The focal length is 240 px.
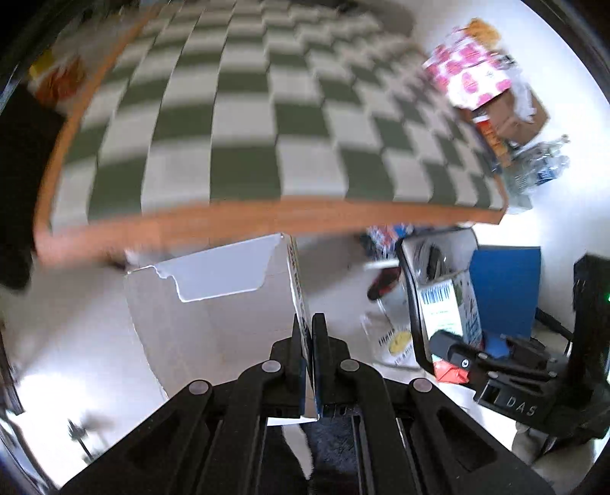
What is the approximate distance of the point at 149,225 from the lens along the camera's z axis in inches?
7.68

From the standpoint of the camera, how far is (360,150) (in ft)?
0.899

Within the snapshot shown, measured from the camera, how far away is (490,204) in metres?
0.368

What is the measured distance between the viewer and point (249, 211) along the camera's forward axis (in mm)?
226

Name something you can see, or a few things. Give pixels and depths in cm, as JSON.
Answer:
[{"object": "blue panel", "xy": [505, 289], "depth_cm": 52.4}, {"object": "black-rimmed bin", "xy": [409, 289], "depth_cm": 62.3}]

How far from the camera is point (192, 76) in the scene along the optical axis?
0.741 feet

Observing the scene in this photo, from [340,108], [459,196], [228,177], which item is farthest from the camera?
[459,196]

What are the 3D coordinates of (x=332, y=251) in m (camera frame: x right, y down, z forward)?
(0.111, -0.035, 1.030)

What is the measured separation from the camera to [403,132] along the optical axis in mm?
310

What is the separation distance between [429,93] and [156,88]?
53.9 centimetres

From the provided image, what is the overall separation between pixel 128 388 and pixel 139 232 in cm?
95.6

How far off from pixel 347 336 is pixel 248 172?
2.984 ft

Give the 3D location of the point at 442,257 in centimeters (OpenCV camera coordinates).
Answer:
(43.5, -0.8, 66.2)

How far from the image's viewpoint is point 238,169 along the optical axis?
0.732ft

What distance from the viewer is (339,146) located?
0.265 meters

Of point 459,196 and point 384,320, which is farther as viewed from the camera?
point 384,320

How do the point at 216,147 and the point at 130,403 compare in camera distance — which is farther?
the point at 130,403

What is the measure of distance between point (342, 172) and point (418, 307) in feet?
1.652
